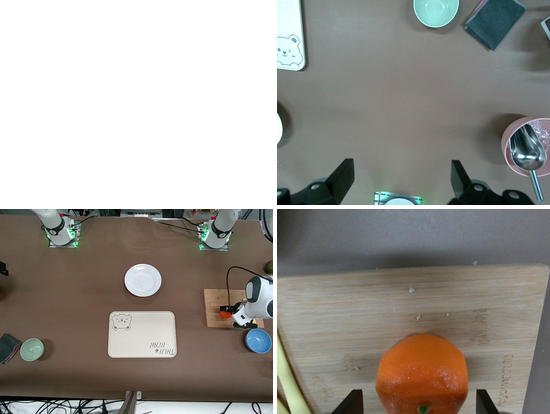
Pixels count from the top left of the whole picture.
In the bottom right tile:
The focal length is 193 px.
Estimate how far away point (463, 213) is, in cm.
14.8
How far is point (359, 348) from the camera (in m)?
0.174
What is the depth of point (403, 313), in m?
0.164
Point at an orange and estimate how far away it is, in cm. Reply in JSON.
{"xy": [422, 380], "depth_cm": 12.8}
